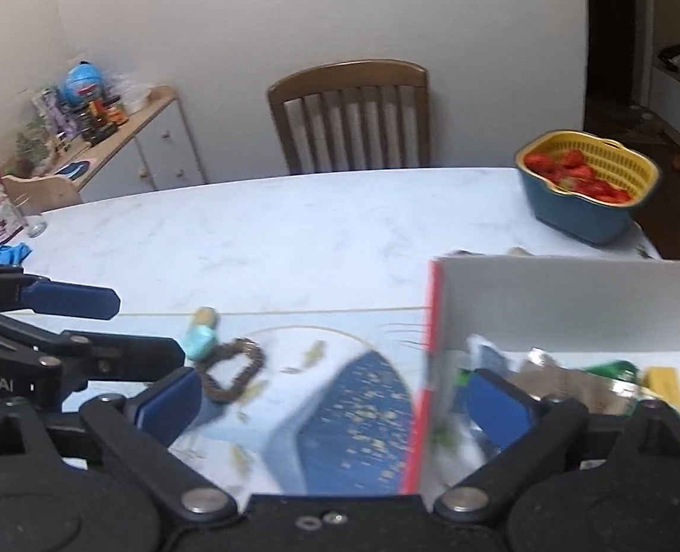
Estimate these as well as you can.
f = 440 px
Of the yellow block seen at (663, 377) and pixel (245, 0), the camera is farther from pixel (245, 0).
Between pixel (313, 484) and pixel (79, 4), the greater distance from the camera belongs to pixel (79, 4).
Of pixel (332, 277) and pixel (331, 365), the camera is closer to pixel (331, 365).
